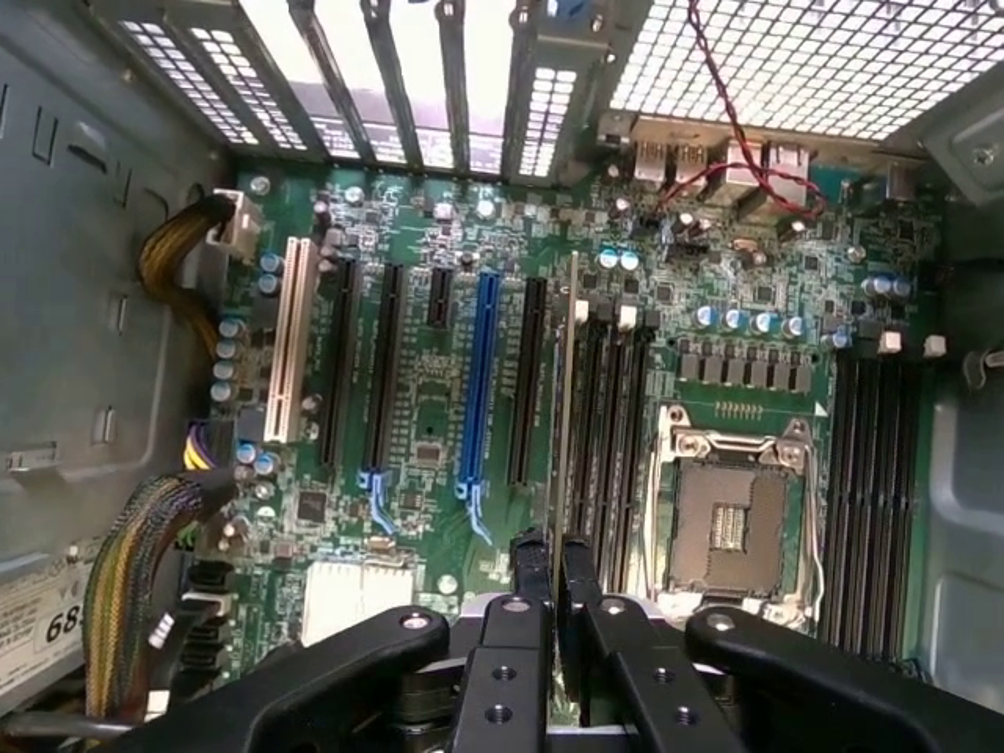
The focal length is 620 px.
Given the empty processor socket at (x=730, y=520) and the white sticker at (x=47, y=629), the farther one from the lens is the empty processor socket.
